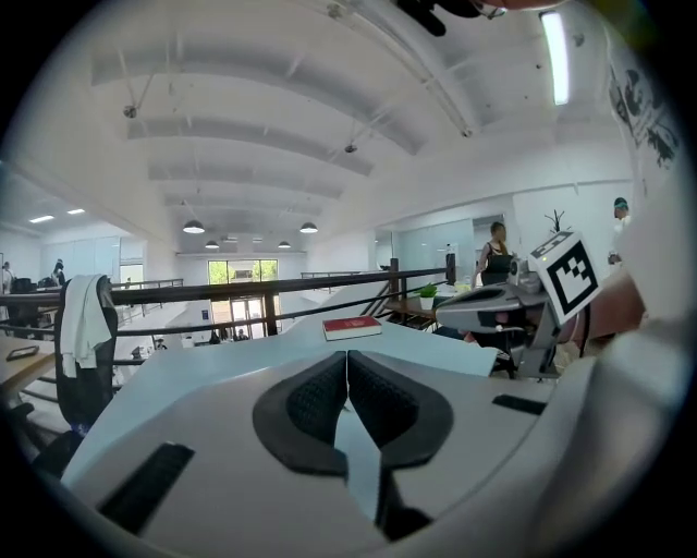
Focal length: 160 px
the spot at pixel (344, 262) distance from viewpoint = 5.66 m
camera proximity the spot at pixel (486, 228) vs the spot at pixel (437, 145) = The spot at pixel (437, 145)
farthest of the spot at pixel (368, 192) and the spot at pixel (218, 150) = The spot at pixel (368, 192)
the spot at pixel (297, 168) distance from lens = 3.80 m
the spot at pixel (361, 202) z-depth = 4.82 m
